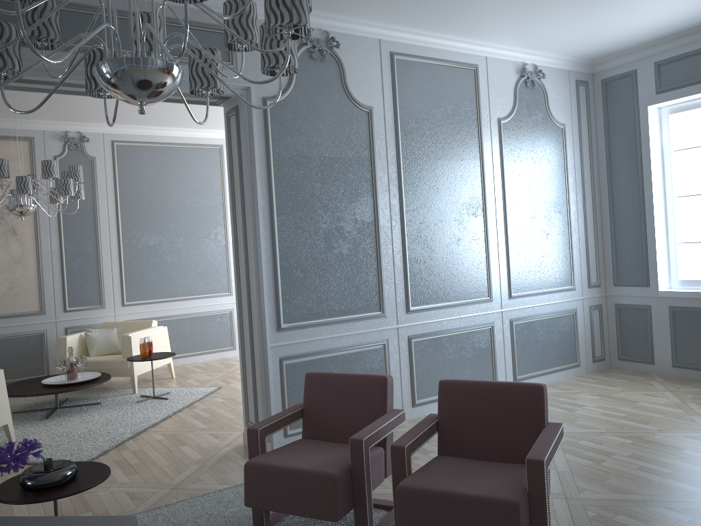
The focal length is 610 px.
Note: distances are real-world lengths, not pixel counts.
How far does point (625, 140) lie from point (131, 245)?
16.9ft

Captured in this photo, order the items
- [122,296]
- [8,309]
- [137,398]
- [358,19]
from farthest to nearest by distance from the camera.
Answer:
[122,296] > [8,309] > [137,398] > [358,19]

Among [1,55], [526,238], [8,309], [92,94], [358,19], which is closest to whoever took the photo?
[1,55]

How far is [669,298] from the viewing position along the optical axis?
5.00 m

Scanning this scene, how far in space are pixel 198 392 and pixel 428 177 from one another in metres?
2.87

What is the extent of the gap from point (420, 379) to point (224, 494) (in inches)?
67.3

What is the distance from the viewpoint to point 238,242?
3.83 m

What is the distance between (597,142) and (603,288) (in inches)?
52.1

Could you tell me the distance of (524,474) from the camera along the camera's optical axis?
2251 millimetres

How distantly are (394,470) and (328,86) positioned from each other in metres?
2.56

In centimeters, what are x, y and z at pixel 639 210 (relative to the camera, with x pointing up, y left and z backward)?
(36, -247, -519)

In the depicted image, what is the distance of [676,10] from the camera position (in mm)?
4258

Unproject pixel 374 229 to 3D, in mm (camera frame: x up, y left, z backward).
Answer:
(154, -166, -4142)

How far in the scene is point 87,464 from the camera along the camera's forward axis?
252 centimetres

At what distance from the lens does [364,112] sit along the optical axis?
4.13 meters

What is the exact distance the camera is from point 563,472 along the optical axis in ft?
10.3

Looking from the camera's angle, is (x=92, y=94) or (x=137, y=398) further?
(x=137, y=398)

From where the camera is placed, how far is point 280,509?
95.9 inches

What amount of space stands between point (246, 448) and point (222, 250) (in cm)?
385

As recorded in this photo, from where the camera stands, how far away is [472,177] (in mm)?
4646

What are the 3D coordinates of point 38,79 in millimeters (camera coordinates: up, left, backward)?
(885, 1594, -3102)

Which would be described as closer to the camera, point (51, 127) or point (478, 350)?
point (478, 350)

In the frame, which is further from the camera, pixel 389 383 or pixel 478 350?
pixel 478 350
